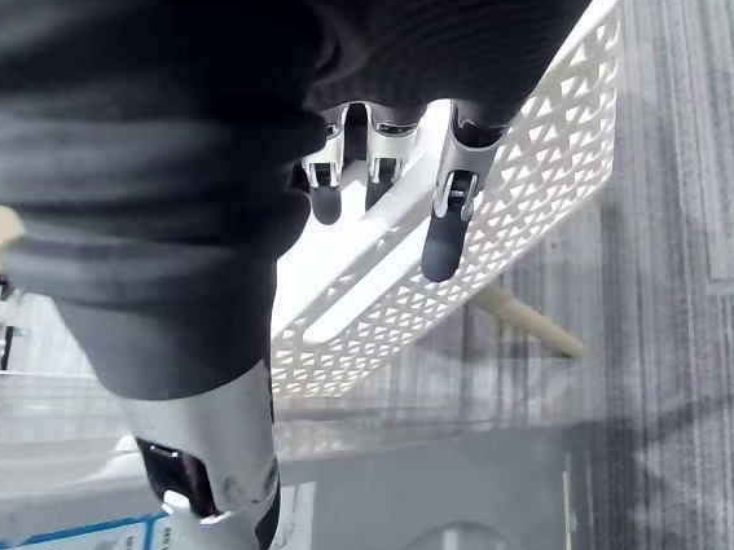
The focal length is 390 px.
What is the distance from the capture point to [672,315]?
1.717 feet

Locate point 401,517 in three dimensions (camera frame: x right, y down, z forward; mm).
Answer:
(18, 126, 201)

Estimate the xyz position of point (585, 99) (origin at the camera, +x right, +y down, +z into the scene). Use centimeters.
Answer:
(8.7, -7.0, 17.0)

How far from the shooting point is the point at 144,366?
0.164ft

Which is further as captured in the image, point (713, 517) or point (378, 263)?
point (713, 517)

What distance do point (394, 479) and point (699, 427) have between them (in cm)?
47.2

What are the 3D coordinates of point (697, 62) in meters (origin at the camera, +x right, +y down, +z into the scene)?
(0.443, -0.285, 0.574)

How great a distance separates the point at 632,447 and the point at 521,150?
0.509 m

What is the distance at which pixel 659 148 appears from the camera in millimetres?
578

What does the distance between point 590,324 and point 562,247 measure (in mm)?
121

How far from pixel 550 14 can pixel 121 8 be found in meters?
0.060

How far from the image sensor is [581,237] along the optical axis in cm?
60.9

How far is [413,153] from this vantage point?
0.169m

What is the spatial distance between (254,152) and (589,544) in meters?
0.647

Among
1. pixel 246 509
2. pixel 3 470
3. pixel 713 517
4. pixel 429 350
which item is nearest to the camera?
pixel 246 509

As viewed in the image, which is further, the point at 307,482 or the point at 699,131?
the point at 699,131

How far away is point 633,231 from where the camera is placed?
1.876 ft

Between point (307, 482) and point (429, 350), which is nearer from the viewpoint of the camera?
point (307, 482)

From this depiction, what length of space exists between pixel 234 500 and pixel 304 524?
0.362 ft

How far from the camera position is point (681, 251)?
0.535 meters

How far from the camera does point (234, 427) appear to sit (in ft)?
0.191

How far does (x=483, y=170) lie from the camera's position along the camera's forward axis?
0.136 metres

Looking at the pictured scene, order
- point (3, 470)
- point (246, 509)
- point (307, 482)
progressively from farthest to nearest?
point (307, 482) → point (3, 470) → point (246, 509)
